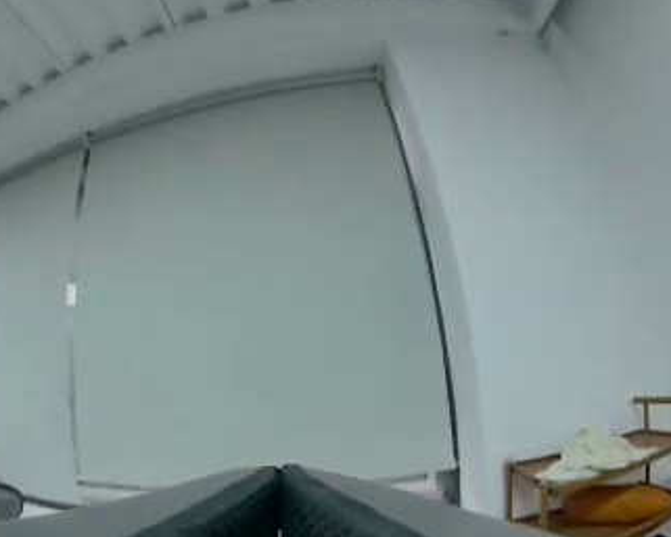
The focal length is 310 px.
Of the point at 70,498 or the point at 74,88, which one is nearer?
the point at 70,498

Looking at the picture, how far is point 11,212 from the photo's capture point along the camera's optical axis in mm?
1652

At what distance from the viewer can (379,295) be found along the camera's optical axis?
1.507 m

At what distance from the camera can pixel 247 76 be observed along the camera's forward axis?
184.8 cm

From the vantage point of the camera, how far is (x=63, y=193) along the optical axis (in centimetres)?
168.1

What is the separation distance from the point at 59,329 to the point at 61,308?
128mm

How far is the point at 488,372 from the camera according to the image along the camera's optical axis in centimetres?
117.6

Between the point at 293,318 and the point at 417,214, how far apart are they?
0.821 m

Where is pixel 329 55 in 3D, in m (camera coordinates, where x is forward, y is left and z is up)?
(1.853, -0.001, 1.334)

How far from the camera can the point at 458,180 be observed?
57.27 inches

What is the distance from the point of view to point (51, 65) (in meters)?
1.517

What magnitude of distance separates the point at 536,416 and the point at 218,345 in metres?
1.416

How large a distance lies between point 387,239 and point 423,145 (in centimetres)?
48.7

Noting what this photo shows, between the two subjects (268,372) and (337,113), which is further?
(337,113)

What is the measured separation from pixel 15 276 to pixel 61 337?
0.679 m

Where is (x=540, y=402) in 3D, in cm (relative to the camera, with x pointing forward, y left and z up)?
(114.7, -84.8, -50.8)

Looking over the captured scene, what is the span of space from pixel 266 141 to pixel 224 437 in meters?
1.607

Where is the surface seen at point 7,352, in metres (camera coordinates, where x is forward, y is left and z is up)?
(1.339, 2.082, -0.481)

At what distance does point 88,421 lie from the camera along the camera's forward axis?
1.241 metres

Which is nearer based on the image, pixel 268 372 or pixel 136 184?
pixel 268 372

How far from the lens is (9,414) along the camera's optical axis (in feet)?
4.002
